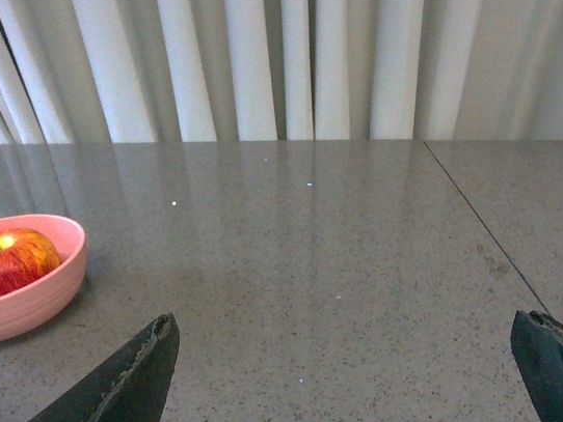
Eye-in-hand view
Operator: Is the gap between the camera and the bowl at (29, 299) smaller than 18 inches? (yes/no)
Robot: Yes.
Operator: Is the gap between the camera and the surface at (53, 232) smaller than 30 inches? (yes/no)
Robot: Yes.
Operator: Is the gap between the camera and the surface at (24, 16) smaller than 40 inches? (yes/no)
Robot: Yes.
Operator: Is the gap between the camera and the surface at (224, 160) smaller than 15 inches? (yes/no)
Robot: No.
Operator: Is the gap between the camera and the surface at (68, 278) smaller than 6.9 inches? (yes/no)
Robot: No.
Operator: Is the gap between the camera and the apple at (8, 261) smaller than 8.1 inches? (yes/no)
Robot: No.
